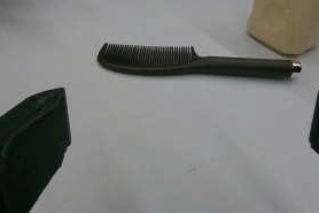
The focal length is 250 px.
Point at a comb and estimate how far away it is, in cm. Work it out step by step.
Pixel: (184, 60)
Edges: (98, 58), (301, 66)
Span in pixels = sqrt((301 - 98)^2 + (66 - 58)^2) = 203 px
Real span ≈ 21.5 cm
Depth = focal length * real span / span in pixels = 250 * 21.5 / 203 = 26.5 cm
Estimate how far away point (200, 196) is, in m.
0.169
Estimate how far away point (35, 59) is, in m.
0.265
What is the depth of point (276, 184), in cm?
17.9
